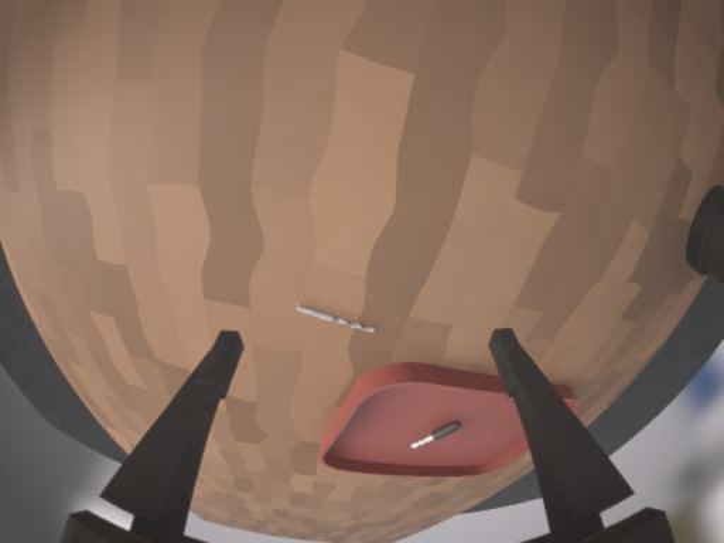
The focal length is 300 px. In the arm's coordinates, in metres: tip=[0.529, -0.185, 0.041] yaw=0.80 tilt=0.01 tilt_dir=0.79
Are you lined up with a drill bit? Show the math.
Drill bit: pixel (331, 318)
Going straight down, the gripper lands at: (364, 268)
Offset right in the image ~ -0.021 m
Offset up in the image ~ -0.034 m
Image right, in the arm's axes = (cos(yaw), sin(yaw)) = (cos(0.80), sin(0.80)) = (0.697, 0.717)
Image up, in the arm's axes = (-sin(yaw), cos(yaw)) = (-0.717, 0.697)
Move = offset right * image right + offset up * image up = -0.021 * (0.697, 0.717) + (-0.034) * (-0.717, 0.697) = (0.010, -0.039) m
Goal = tip + move = (0.529, -0.185) + (0.010, -0.039) = (0.539, -0.224) m
Length of the move = sqrt(0.010**2 + (-0.039)**2) = 0.040 m
Lined up (within 0.02 m)? 0.040 >= 0.02, so no
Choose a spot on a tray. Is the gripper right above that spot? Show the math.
Tray: pixel (423, 413)
Going straight down, the gripper lands at: (364, 268)
Offset right in the image ~ 0.054 m
Offset up in the image ~ -0.156 m
Image right, in the arm's axes = (cos(yaw), sin(yaw)) = (cos(0.80), sin(0.80)) = (0.697, 0.717)
Image up, in the arm's axes = (-sin(yaw), cos(yaw)) = (-0.717, 0.697)
Move = offset right * image right + offset up * image up = 0.054 * (0.697, 0.717) + (-0.156) * (-0.717, 0.697) = (0.149, -0.070) m
Goal = tip + move = (0.529, -0.185) + (0.149, -0.070) = (0.678, -0.255) m
Length of the move = sqrt(0.149**2 + (-0.070)**2) = 0.165 m
Lined up (within 0.02 m)? 0.165 >= 0.02, so no
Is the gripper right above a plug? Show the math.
Plug: pixel (439, 433)
Going straight down, the gripper lands at: (364, 268)
Offset right in the image ~ 0.072 m
Offset up in the image ~ -0.185 m
Image right, in the arm's axes = (cos(yaw), sin(yaw)) = (cos(0.80), sin(0.80)) = (0.697, 0.717)
Image up, in the arm's axes = (-sin(yaw), cos(yaw)) = (-0.717, 0.697)
Move = offset right * image right + offset up * image up = 0.072 * (0.697, 0.717) + (-0.185) * (-0.717, 0.697) = (0.183, -0.077) m
Goal = tip + move = (0.529, -0.185) + (0.183, -0.077) = (0.712, -0.262) m
Length of the move = sqrt(0.183**2 + (-0.077)**2) = 0.199 m
Lined up (within 0.02 m)? 0.199 >= 0.02, so no
